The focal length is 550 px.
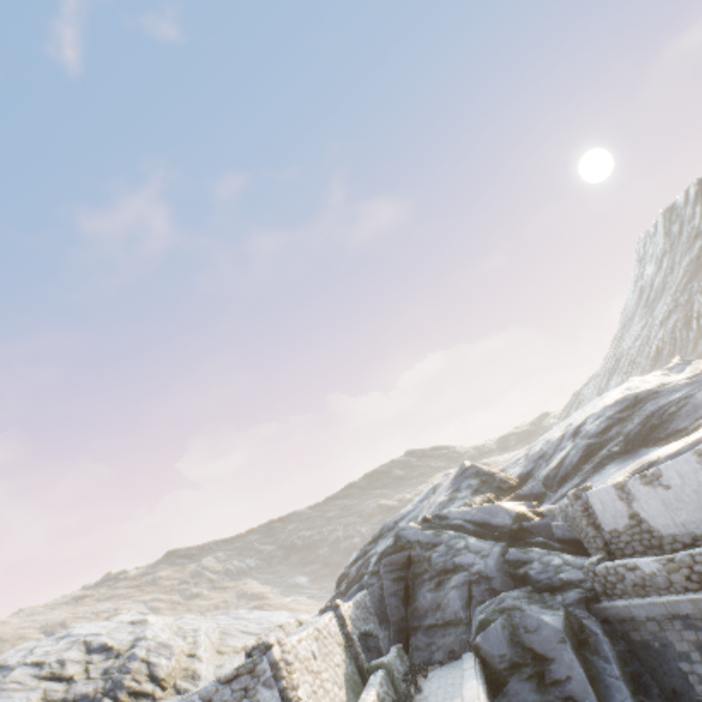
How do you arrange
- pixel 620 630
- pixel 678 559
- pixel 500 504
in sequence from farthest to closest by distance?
pixel 500 504
pixel 620 630
pixel 678 559

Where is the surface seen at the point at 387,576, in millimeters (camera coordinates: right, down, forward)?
(1425, 8734, 20306)

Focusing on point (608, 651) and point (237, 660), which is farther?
point (237, 660)

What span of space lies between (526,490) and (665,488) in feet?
40.5

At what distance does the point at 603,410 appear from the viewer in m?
29.1

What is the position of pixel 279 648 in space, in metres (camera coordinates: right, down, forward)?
(-1.49, 6.33, 11.12)

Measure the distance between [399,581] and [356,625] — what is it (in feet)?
8.83

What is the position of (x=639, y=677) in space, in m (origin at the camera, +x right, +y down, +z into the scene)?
(7.95, 9.06, 14.36)

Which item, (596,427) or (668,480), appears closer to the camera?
(668,480)

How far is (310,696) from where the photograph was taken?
11794 mm

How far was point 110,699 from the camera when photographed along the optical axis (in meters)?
15.2

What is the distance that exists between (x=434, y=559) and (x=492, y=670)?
412 centimetres

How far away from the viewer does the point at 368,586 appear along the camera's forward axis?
22.3 meters

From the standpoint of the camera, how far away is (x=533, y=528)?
756 inches

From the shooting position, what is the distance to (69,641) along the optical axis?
20.2 m

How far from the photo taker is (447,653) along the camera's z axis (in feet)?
56.7

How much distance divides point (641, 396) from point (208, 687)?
25580 mm

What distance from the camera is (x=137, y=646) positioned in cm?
1796

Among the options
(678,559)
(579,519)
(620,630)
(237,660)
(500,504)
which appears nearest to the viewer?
(678,559)

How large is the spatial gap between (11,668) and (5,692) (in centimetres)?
317

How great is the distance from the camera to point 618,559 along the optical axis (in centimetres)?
1622

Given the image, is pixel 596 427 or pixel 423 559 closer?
pixel 423 559

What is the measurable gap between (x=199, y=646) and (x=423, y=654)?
811cm
